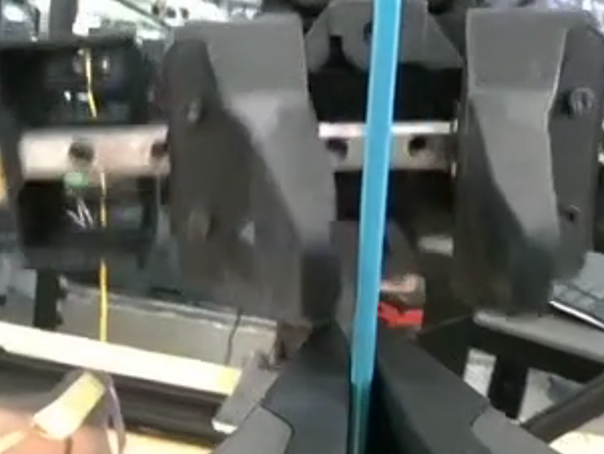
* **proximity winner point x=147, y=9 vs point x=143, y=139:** Point x=143, y=139.
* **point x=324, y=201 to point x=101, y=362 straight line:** 0.632 m.
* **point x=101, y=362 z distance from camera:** 0.672 m.
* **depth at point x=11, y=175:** 0.156 m.
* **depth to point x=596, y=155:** 0.141 m.
